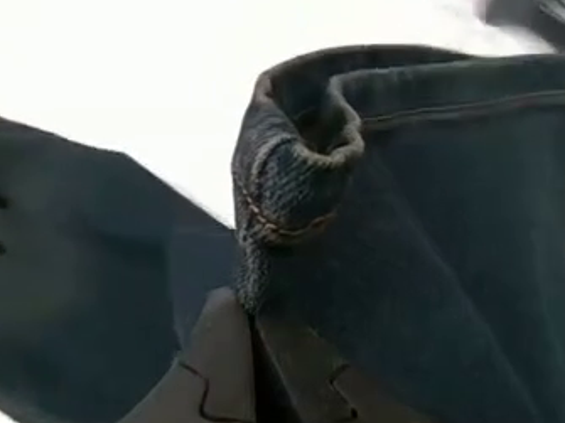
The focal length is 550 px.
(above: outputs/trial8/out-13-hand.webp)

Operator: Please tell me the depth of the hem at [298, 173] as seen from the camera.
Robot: 9.5 cm.
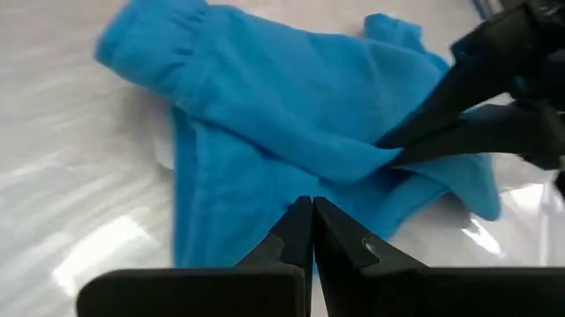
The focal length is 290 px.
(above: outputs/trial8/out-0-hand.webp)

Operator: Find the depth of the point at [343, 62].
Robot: 21.9 cm.
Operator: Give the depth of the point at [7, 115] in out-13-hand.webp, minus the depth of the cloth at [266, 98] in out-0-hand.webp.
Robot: 36.9 cm.
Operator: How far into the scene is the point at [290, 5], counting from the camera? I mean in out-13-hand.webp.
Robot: 46.2 cm.
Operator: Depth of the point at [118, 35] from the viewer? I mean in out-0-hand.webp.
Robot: 13.9 cm.
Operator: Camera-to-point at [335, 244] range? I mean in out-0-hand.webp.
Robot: 7.3 cm.
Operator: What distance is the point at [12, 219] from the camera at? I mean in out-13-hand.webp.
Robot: 43.1 cm.
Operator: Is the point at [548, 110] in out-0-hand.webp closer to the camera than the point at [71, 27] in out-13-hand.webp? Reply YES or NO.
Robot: YES.
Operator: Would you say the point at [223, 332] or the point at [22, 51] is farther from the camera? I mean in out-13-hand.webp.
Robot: The point at [22, 51].
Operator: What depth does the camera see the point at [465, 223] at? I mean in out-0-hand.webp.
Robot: 24.2 cm.
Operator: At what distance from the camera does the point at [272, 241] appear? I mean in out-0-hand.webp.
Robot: 7.1 cm.
